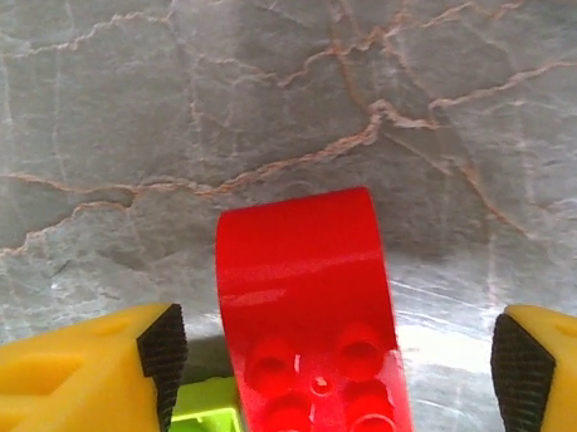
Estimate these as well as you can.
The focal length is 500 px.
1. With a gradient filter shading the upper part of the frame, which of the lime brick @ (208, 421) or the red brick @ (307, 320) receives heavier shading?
the red brick
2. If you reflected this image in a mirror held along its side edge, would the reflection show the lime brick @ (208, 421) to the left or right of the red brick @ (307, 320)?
right
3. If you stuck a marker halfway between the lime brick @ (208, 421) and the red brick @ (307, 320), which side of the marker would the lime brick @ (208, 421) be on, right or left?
left
